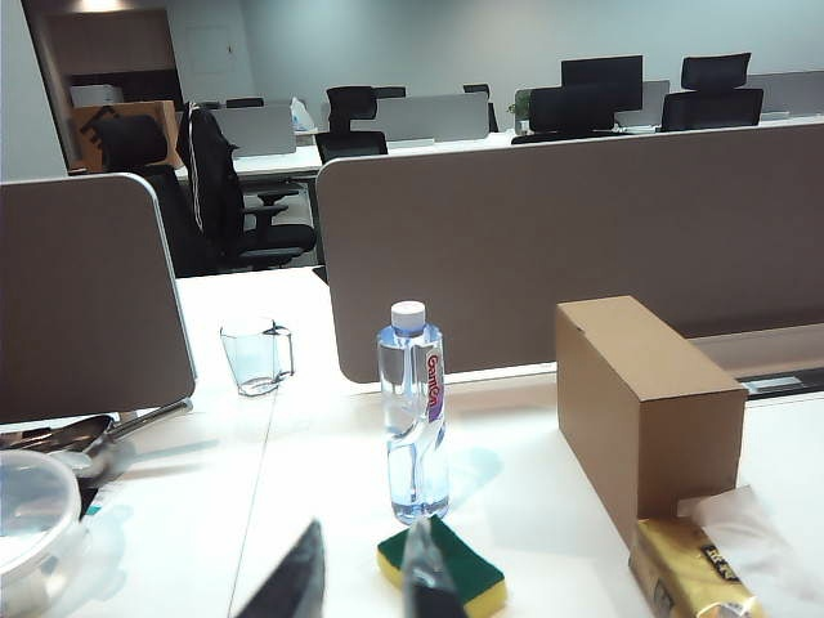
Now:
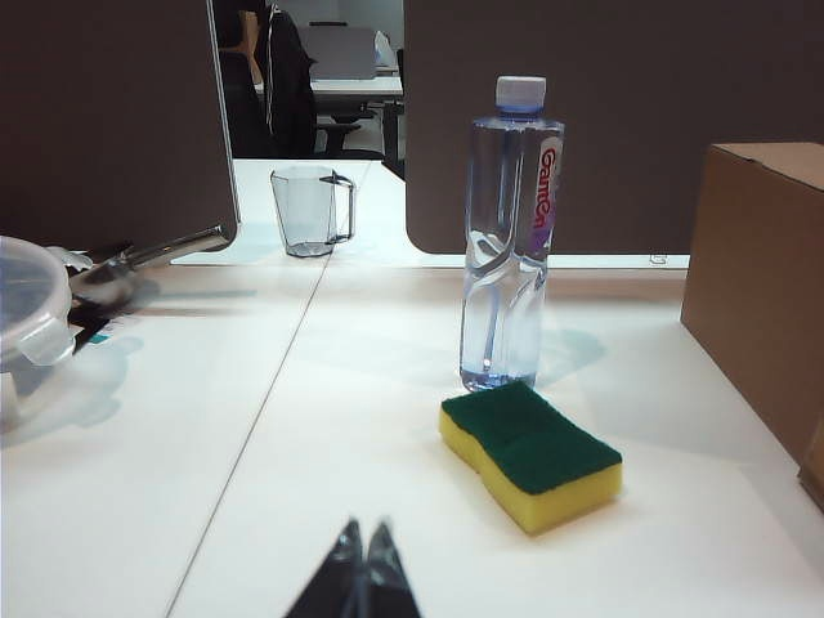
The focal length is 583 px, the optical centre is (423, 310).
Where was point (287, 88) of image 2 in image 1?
[212, 180]
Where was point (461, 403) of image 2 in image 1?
[392, 544]
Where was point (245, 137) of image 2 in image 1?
[176, 236]
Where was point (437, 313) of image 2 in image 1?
[372, 441]
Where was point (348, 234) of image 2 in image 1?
[290, 371]
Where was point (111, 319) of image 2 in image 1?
[99, 488]
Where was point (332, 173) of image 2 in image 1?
[272, 324]
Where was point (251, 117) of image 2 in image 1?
[182, 220]
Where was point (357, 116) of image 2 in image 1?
[283, 193]
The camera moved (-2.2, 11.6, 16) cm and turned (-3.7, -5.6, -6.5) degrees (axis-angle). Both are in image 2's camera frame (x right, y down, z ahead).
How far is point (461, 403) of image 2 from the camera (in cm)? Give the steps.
In image 1: (392, 544)
Lens distortion: small
With the camera's turn undone = (392, 544) rotated by (3.7, 5.6, 6.5) degrees = (425, 499)
Disparity in y = 499 − 403 = 96 px
Pixels from centre = 499 − 310 = 189 px
Depth = (focal length × move down − pixels from centre × move ahead) ÷ disparity = (583 × 11.6 − 189 × 16) ÷ 96 = (6762.8 − 3024) ÷ 96 = 3738.8 ÷ 96 = 38.9 cm
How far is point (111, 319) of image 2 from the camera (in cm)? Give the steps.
In image 1: (99, 488)
Lens distortion: small
With the camera's turn undone = (99, 488) rotated by (3.7, 5.6, 6.5) degrees = (159, 408)
Disparity in y = 408 − 319 = 89 px
Pixels from centre = 408 − 310 = 98 px
Depth = (focal length × move down − pixels from centre × move ahead) ÷ disparity = (583 × 11.6 − 98 × 16) ÷ 89 = (6762.8 − 1568) ÷ 89 = 5194.8 ÷ 89 = 58.4 cm
